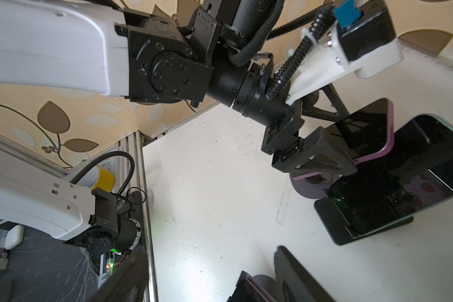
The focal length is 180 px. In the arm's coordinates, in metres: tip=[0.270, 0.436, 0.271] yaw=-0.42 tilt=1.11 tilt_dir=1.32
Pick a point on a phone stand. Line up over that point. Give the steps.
Phone stand: pixel (307, 191)
Where the gripper would land: (262, 281)
Gap right in the image ≈ 0.101 m
Gap up in the image ≈ 0.126 m
Image right, in the arm's axes = (cos(yaw), sin(yaw)) = (cos(-0.42), sin(-0.42)) = (0.913, -0.408)
Image up, in the arm's axes = (-sin(yaw), cos(yaw)) = (0.408, 0.913)
Move = gap right × image right + gap up × image up = 0.101 × (0.913, -0.408) + 0.126 × (0.408, 0.913) = (0.144, 0.074) m
New position = tip + move = (0.270, 0.436) + (0.144, 0.074) = (0.414, 0.510) m
Distance to move = √(0.144² + 0.074²) = 0.162 m
Lined up already (within 0.02 m)? 0.162 ≥ 0.02, so no
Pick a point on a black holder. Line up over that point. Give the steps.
Black holder: pixel (338, 228)
Where the gripper would land: (262, 281)
Gap right in the image ≈ 0.129 m
Gap up in the image ≈ 0.064 m
Image right, in the arm's axes = (cos(yaw), sin(yaw)) = (cos(-0.42), sin(-0.42)) = (0.913, -0.408)
Image up, in the arm's axes = (-sin(yaw), cos(yaw)) = (0.408, 0.913)
Move = gap right × image right + gap up × image up = 0.129 × (0.913, -0.408) + 0.064 × (0.408, 0.913) = (0.144, 0.006) m
New position = tip + move = (0.270, 0.436) + (0.144, 0.006) = (0.414, 0.442) m
Distance to move = √(0.144² + 0.006²) = 0.144 m
Lined up already (within 0.02 m)? 0.144 ≥ 0.02, so no
